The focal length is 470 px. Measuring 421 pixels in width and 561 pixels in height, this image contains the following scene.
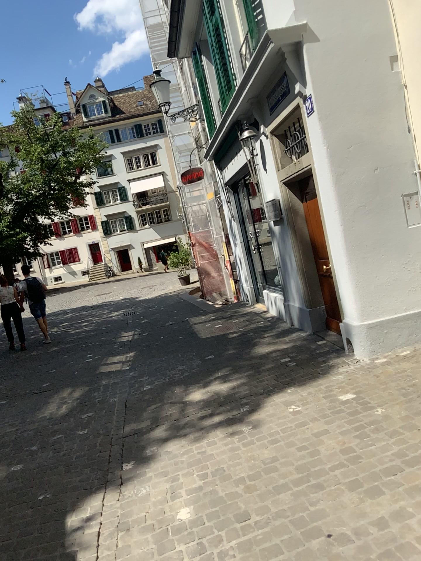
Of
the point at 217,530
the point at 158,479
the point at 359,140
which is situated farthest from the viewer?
the point at 359,140

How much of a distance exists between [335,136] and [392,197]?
76 cm

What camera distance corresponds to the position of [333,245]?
4.34 metres

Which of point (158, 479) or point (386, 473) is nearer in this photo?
point (386, 473)

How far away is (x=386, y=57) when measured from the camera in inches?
164

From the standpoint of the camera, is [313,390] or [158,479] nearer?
[158,479]

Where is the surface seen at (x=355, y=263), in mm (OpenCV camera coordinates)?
(1318, -146, 4266)

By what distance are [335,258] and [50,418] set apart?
129 inches

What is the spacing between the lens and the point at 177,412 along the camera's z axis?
416 centimetres

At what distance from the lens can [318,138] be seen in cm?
416

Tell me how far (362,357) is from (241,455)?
6.06 ft

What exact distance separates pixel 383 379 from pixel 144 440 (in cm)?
197

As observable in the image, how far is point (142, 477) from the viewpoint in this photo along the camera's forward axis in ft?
10.1

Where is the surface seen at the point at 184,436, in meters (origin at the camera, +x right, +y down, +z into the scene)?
(-0.21, 1.21, 3.58)

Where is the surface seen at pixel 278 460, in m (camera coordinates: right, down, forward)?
(0.41, 1.10, 2.81)

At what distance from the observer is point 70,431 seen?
14.0 ft

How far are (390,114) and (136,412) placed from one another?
142 inches

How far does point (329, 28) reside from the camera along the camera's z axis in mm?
4117

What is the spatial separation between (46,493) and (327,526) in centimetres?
198

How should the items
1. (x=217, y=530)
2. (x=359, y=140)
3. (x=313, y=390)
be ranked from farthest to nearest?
(x=359, y=140) → (x=313, y=390) → (x=217, y=530)

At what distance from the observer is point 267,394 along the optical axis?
3990 millimetres

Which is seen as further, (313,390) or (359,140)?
(359,140)

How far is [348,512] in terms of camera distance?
218 centimetres
